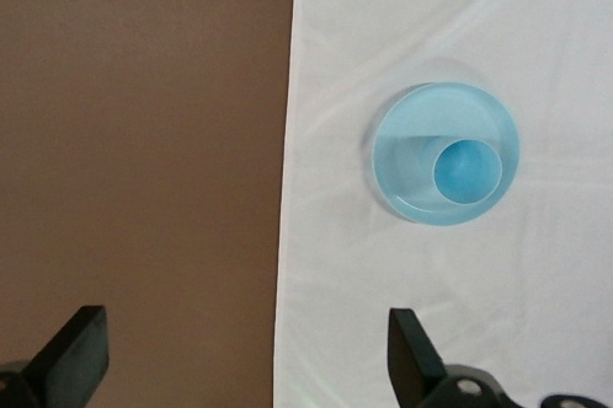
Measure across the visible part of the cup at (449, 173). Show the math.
Actual span: about 12.0 cm
Endpoints: (399, 173), (501, 173)
Span in the image = 501 - 399 = 102 px
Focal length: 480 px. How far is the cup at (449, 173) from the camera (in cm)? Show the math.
Depth = focal length * actual span / span in the image = 480 * 12.0 / 102 = 56.5 cm
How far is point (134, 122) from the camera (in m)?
0.612
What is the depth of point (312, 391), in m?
0.680
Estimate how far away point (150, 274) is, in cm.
65.0
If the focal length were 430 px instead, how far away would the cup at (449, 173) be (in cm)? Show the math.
Depth = focal length * actual span / span in the image = 430 * 12.0 / 102 = 50.6 cm
